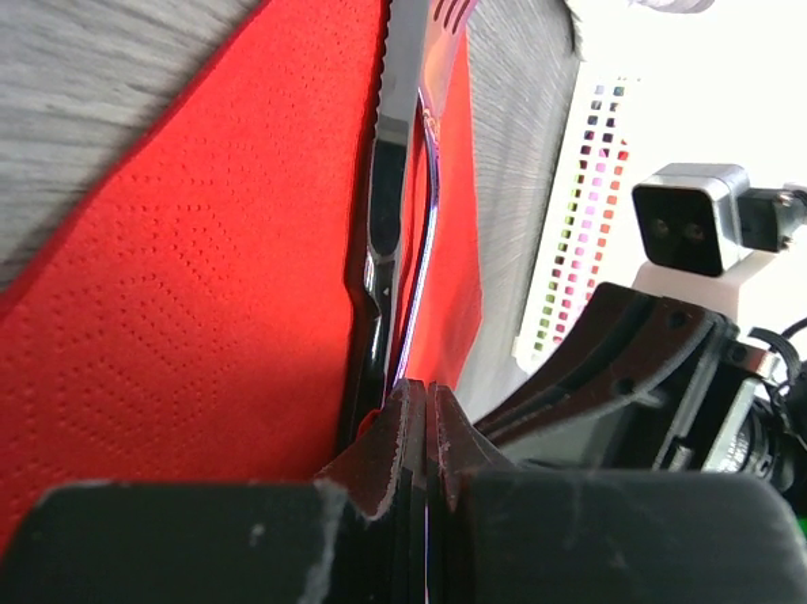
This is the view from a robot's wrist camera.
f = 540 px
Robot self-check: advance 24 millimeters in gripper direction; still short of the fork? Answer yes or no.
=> yes
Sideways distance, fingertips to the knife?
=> 10 millimeters left
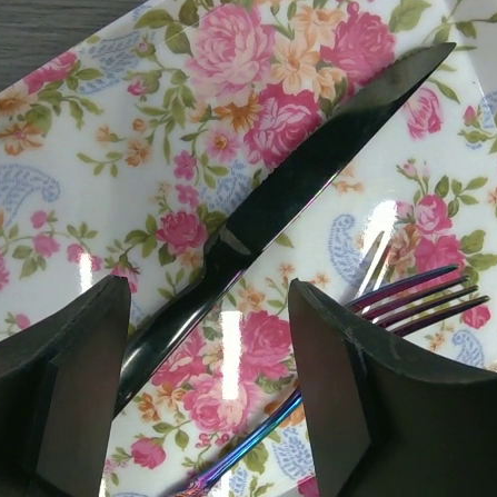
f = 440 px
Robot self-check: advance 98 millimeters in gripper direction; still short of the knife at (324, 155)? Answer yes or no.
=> no
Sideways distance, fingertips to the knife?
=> 43 millimeters right
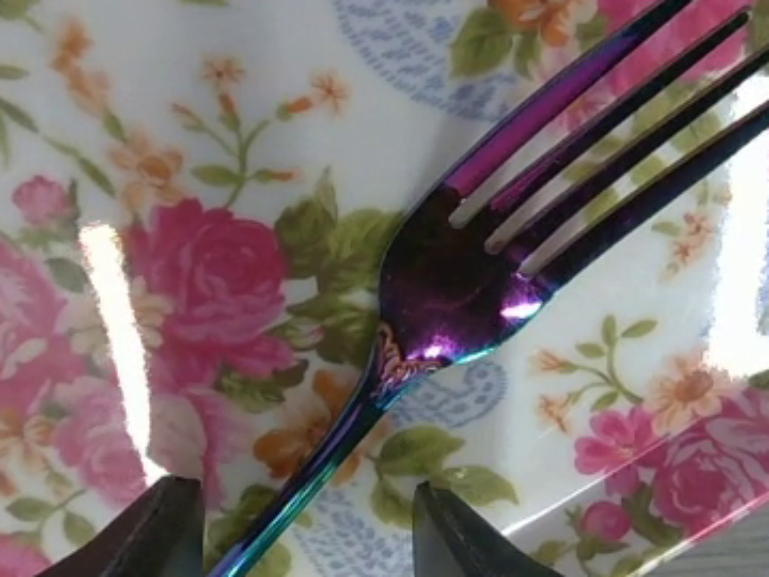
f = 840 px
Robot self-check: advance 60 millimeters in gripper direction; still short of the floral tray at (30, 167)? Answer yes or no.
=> no
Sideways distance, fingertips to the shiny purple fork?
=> 25 millimeters right
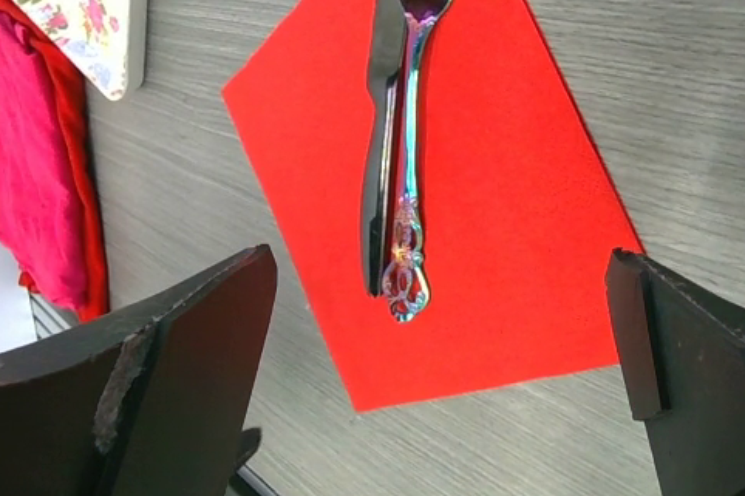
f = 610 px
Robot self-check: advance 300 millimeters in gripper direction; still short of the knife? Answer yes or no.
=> no
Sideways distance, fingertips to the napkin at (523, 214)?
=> 30 millimeters right
